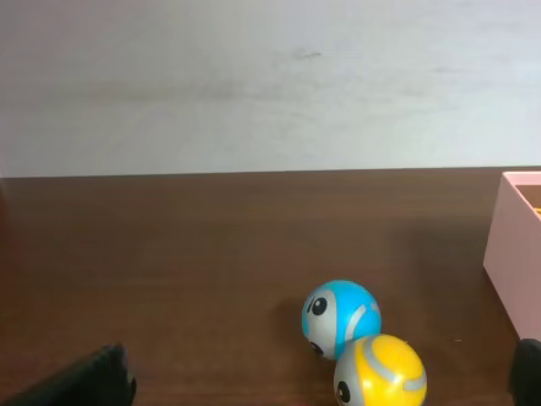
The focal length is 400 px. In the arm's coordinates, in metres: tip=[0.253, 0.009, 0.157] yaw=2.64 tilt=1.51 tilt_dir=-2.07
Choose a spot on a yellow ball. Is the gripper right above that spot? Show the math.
Yellow ball: pixel (379, 372)
Spot straight below the gripper: below the picture
Error right in the picture ≈ 0.028 m
Error up in the picture ≈ 0.092 m
Picture right, in the arm's axes = (cos(yaw), sin(yaw)) = (cos(2.64), sin(2.64)) = (-0.877, 0.481)
Picture up, in the arm's axes = (-sin(yaw), cos(yaw)) = (-0.481, -0.877)
Move = error right * picture right + error up * picture up = 0.028 * (-0.877, 0.481) + 0.092 * (-0.481, -0.877) = (-0.069, -0.067) m
New position = tip + move = (0.253, 0.009) + (-0.069, -0.067) = (0.184, -0.058) m
Distance to move = sqrt((-0.069)^2 + (-0.067)^2) = 0.096 m
Lined up (within 0.02 m)? 0.096 >= 0.02, so no
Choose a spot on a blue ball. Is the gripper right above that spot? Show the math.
Blue ball: pixel (341, 314)
Spot straight below the gripper: below the picture
Error right in the picture ≈ 0.008 m
Error up in the picture ≈ 0.142 m
Picture right, in the arm's axes = (cos(yaw), sin(yaw)) = (cos(2.64), sin(2.64)) = (-0.877, 0.481)
Picture up, in the arm's axes = (-sin(yaw), cos(yaw)) = (-0.481, -0.877)
Move = error right * picture right + error up * picture up = 0.008 * (-0.877, 0.481) + 0.142 * (-0.481, -0.877) = (-0.075, -0.121) m
New position = tip + move = (0.253, 0.009) + (-0.075, -0.121) = (0.178, -0.112) m
Distance to move = sqrt((-0.075)^2 + (-0.121)^2) = 0.142 m
Lined up (within 0.02 m)? 0.142 >= 0.02, so no
